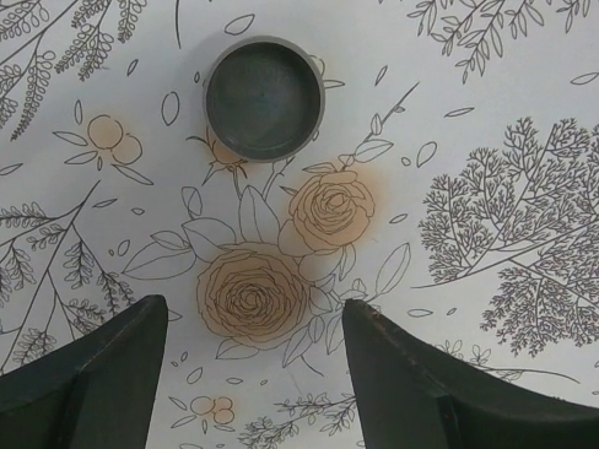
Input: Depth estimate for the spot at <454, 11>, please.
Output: Somewhere near 14.0 centimeters.
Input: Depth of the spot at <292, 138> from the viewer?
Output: Roughly 13.9 centimeters.
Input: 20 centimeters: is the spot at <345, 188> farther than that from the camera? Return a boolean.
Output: false
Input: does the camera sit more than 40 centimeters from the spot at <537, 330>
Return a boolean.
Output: false
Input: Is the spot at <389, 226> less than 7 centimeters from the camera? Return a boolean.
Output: false
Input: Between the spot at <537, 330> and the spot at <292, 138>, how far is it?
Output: About 11.7 centimeters, straight-line.
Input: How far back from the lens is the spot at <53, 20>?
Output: Roughly 13.1 centimeters from the viewpoint.
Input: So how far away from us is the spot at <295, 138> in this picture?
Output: The depth is 13.8 centimeters.
